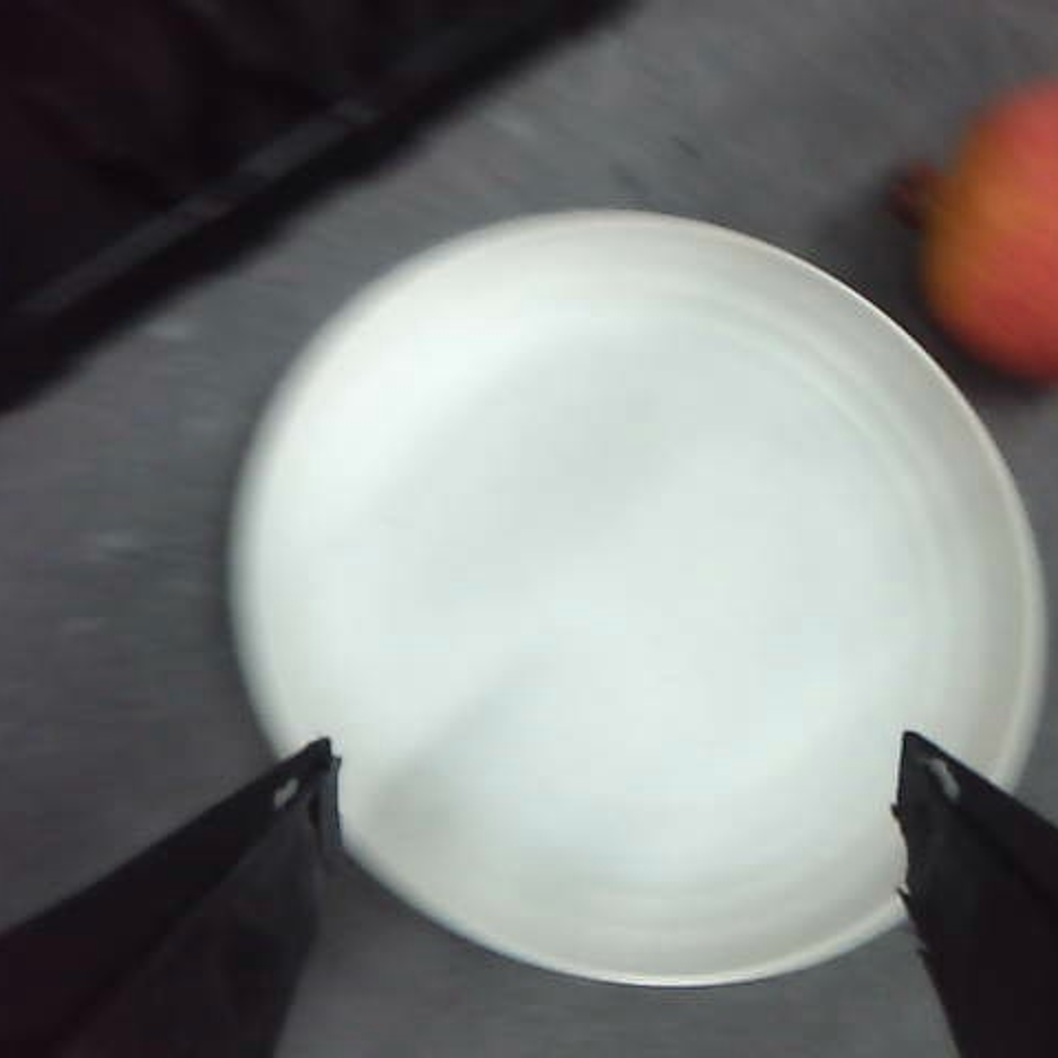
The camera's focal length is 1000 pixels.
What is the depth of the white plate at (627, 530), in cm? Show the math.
Actual size ≈ 20.7 cm
Opposite edges: (391, 887), (871, 309)
Apparent size = √((871 − 391)² + (887 − 309)²) = 751 px
Depth = focal length × actual size ÷ apparent size = 1000 × 20.7 ÷ 751 = 27.6 cm
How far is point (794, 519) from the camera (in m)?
0.29
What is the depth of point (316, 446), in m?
0.27
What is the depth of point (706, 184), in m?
0.34
